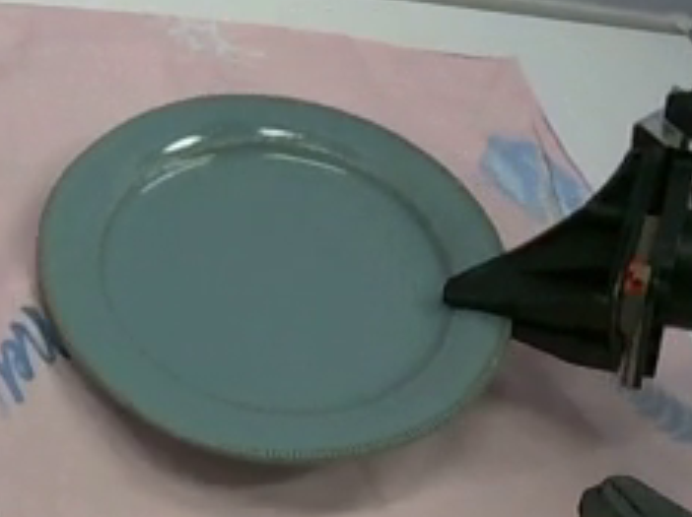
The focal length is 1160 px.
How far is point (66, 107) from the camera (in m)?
0.59
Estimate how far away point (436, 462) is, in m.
0.55
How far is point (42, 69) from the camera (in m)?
0.60
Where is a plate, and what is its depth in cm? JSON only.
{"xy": [246, 252], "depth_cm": 56.1}
